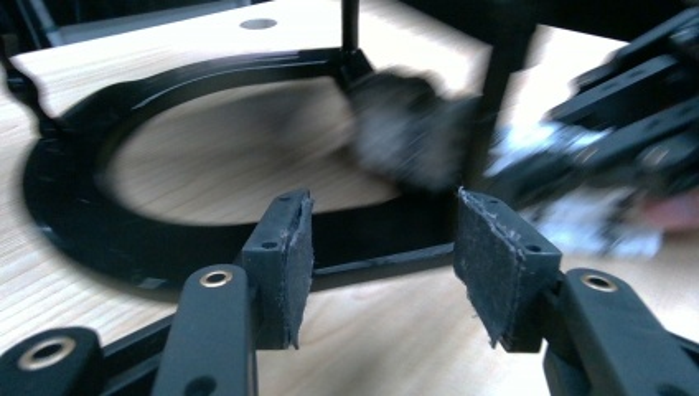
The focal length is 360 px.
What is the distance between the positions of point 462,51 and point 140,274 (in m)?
0.35

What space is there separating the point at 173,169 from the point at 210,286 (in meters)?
0.18

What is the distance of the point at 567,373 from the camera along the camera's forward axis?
2.45 inches

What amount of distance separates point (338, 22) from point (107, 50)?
0.879 ft

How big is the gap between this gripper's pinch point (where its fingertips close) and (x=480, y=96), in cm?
5.6

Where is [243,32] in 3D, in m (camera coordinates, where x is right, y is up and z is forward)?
(-0.127, 0.199, 0.429)

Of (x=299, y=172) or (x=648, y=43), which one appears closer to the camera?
(x=648, y=43)

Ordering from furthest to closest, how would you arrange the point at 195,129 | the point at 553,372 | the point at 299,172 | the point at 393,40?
1. the point at 393,40
2. the point at 195,129
3. the point at 299,172
4. the point at 553,372

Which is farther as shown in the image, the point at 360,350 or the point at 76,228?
the point at 76,228

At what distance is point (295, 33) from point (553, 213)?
363 mm

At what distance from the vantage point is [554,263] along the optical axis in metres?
0.07

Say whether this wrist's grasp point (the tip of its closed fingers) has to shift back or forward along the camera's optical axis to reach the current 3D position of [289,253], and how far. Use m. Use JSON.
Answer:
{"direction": "back", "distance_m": 0.038}

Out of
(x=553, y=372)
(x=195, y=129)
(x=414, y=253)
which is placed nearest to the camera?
(x=553, y=372)

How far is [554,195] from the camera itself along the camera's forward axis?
0.16 m

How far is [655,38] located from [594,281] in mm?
144

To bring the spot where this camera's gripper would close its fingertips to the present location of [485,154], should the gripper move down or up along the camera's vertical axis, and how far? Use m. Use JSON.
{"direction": "up", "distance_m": 0.024}

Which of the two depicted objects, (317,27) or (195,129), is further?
(317,27)

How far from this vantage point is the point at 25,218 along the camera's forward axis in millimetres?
190

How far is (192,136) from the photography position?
0.25 metres

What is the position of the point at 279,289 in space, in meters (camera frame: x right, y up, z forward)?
(-0.014, -0.019, 0.073)

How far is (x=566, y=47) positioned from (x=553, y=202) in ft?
1.02

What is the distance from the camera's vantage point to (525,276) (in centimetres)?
7.0

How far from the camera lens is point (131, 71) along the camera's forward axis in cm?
34.3

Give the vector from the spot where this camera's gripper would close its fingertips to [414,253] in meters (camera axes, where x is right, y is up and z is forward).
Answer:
(0.019, -0.018, 0.047)

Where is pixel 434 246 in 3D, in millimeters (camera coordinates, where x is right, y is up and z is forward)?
(39, -22, 162)

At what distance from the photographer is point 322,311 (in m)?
0.15

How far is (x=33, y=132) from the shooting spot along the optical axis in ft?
0.85
